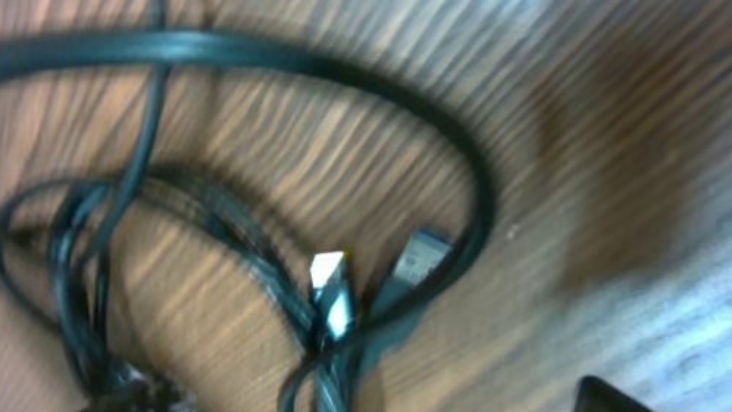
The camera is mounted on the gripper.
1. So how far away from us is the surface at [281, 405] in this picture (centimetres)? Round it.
17 centimetres.
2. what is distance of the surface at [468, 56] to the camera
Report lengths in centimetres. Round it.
About 10 centimetres.
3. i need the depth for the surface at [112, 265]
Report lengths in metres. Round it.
It's 0.18 metres away.
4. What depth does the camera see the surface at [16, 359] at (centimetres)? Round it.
I'd say 25 centimetres.
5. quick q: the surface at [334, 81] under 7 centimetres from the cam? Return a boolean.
False
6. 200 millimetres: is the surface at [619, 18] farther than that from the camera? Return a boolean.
False
